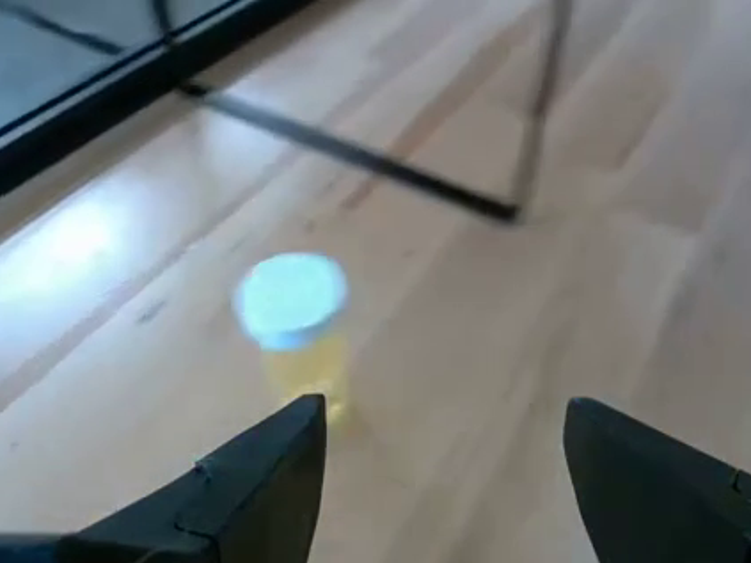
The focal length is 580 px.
the small yellow bottle at (300, 334) offset from gripper (L/R):
3.7 cm to the left.
forward gap from fingertips along the approach axis to the small yellow bottle at (300, 334):
4.2 cm.
